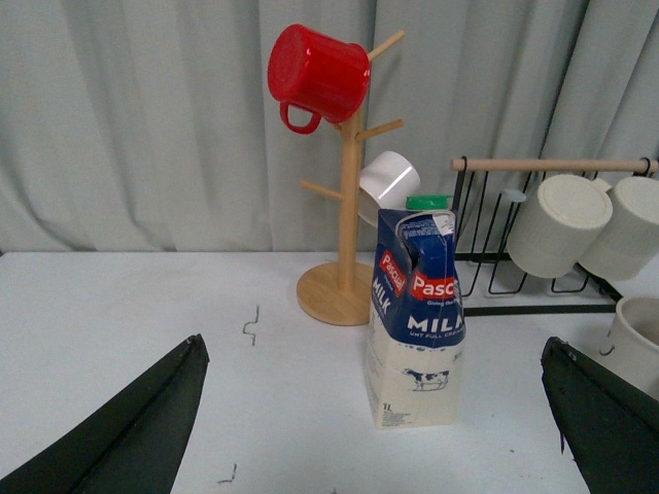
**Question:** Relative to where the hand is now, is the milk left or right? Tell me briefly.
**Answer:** Looks like right.

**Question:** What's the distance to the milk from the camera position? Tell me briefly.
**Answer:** 29.2 centimetres or so.

